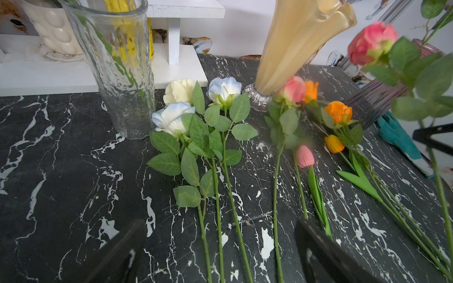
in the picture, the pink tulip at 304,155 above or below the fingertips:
Above.
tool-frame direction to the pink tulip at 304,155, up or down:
Down.
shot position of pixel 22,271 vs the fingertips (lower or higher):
Lower.
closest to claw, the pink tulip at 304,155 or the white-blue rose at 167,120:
The white-blue rose.
